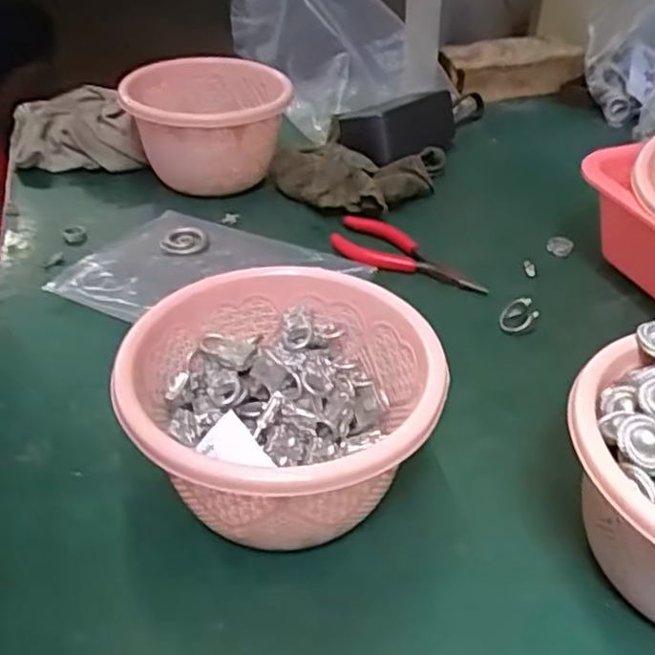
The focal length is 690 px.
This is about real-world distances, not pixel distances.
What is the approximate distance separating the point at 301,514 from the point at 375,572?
0.188 ft

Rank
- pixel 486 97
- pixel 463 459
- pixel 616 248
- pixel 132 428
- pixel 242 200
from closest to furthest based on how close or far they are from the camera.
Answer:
pixel 132 428 < pixel 463 459 < pixel 616 248 < pixel 242 200 < pixel 486 97

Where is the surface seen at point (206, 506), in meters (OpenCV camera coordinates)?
(-0.053, 0.079, 0.303)

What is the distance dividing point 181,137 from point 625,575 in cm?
44.1

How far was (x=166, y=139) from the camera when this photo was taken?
56.0 cm

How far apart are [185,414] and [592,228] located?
0.37m

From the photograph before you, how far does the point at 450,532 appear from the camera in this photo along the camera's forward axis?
34.8 cm

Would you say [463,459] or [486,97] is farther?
[486,97]

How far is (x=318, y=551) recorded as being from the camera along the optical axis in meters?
0.34

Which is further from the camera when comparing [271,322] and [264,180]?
[264,180]

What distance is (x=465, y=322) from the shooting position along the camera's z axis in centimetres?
47.8

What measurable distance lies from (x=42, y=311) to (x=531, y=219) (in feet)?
1.26

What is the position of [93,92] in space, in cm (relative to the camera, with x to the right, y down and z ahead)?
(-23.4, -23.5, 68.8)

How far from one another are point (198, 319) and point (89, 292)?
159 millimetres

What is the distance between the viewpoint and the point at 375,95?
740mm

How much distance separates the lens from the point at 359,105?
752mm

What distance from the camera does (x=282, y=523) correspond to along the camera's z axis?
0.987 feet

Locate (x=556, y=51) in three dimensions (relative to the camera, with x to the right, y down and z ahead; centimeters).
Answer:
(26.2, -31.7, 78.9)

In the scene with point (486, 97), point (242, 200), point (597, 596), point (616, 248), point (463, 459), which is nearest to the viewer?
point (597, 596)

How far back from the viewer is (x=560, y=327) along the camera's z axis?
0.48m

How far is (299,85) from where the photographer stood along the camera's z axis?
2.365 ft

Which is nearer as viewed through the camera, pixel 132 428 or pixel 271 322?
pixel 132 428

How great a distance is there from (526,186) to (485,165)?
0.227 feet
